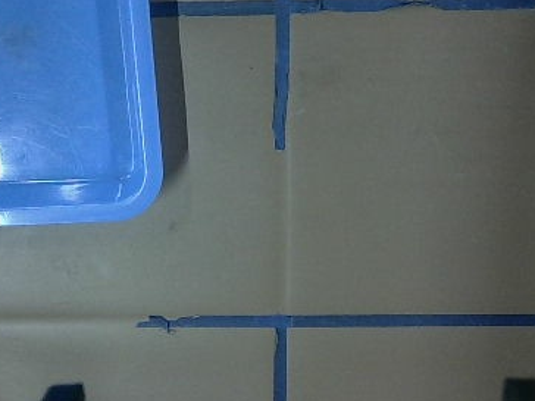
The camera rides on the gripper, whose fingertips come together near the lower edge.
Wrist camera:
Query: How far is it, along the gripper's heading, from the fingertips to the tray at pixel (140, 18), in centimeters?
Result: Close to 29.9 centimeters.
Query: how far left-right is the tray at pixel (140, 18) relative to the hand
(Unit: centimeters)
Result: It's 7.8 centimeters left.
